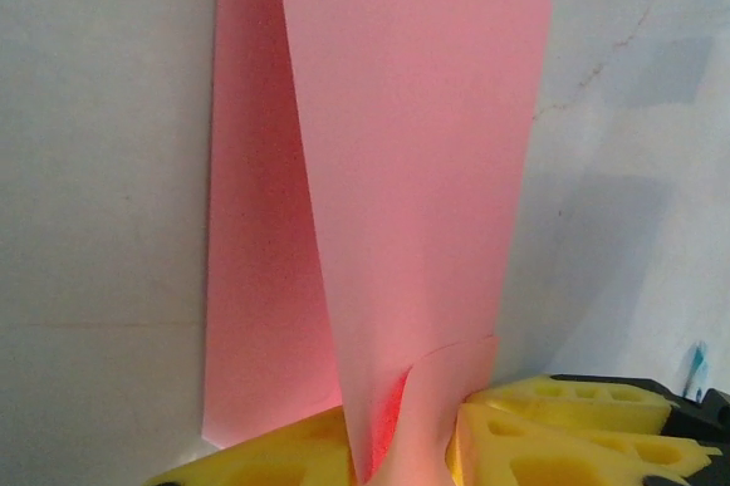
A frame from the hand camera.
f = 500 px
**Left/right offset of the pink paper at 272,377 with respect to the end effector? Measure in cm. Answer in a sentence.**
The side offset from the fingertips to the pink paper at 272,377 works out to 2.7 cm left.

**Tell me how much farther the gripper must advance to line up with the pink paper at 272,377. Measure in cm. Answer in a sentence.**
Ignoring sideways offset, the pink paper at 272,377 is ahead of the fingertips along the approach axis by 0.6 cm.

